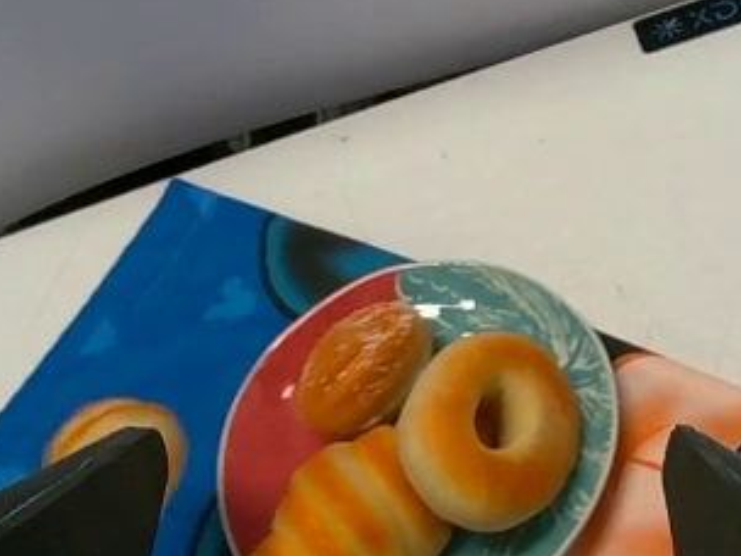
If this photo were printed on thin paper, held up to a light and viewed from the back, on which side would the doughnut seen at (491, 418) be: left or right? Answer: left
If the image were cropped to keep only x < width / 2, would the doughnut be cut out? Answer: yes
